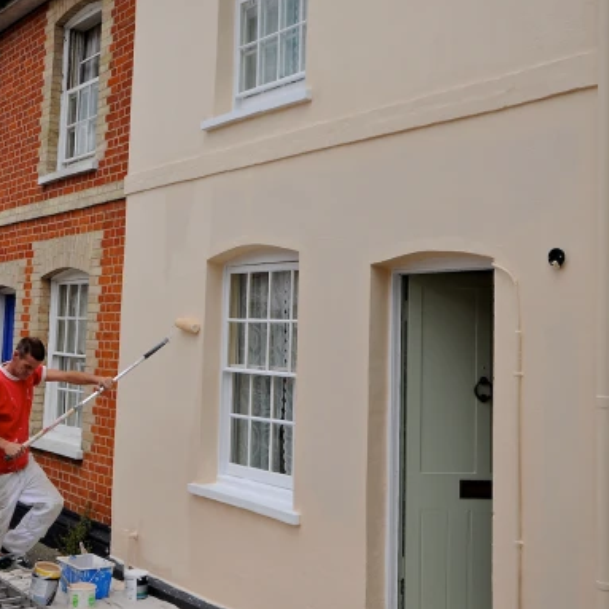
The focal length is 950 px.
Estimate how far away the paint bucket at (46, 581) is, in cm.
690.6
